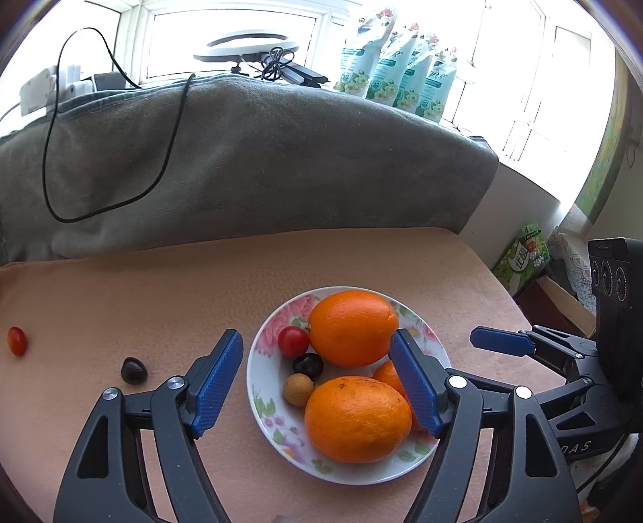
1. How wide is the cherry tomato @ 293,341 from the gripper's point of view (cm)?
Roughly 2.5 cm.
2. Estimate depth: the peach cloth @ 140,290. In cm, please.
Roughly 21.7 cm.
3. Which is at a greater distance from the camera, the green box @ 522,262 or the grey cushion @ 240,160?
The green box is deeper.
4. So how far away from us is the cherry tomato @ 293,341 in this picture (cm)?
The camera is 18.5 cm from the cherry tomato @ 293,341.
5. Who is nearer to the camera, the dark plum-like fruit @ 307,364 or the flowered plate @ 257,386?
Going with the flowered plate.
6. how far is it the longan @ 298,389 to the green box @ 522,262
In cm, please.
~76.3 cm
